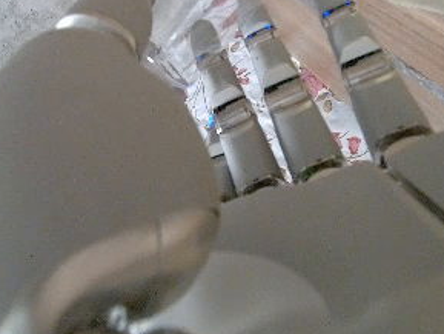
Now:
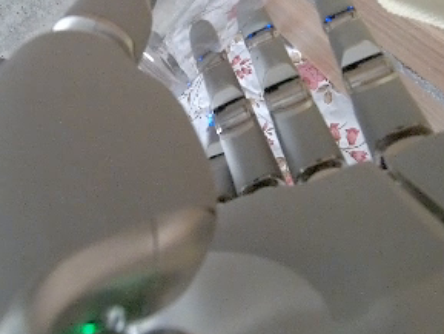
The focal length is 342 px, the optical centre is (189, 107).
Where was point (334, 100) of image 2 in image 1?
[334, 109]
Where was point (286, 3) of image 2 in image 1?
[283, 10]
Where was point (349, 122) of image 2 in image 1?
[350, 131]
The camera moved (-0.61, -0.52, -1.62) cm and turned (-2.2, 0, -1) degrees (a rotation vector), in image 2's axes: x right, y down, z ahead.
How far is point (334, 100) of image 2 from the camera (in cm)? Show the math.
Match in image 1: (334, 109)
Lens distortion: small
Corrected for the turn = (334, 109) rotated by (2.2, 0, 1) degrees = (334, 98)
Disparity in y = 98 - 100 = -2 px, too small to triangulate
Depth ≈ 58.0 cm
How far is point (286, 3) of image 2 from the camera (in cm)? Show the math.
Match in image 1: (283, 10)
Lens distortion: small, but non-square pixels can throw off triangulation
Depth ≈ 45.7 cm
